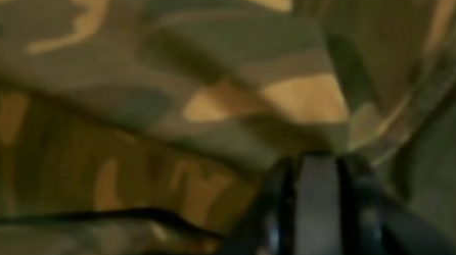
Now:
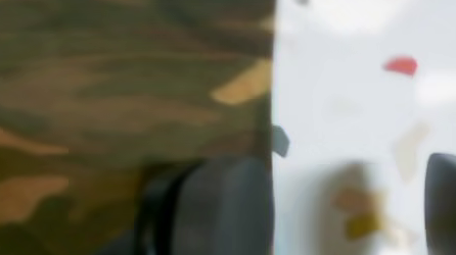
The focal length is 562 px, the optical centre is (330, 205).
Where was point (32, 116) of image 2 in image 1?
out of view
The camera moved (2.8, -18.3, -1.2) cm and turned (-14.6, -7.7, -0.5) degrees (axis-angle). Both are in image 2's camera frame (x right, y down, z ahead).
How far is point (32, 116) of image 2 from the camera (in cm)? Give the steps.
Same point in image 1: out of view, so can't triangulate
Depth by eye ~ 12.3 cm
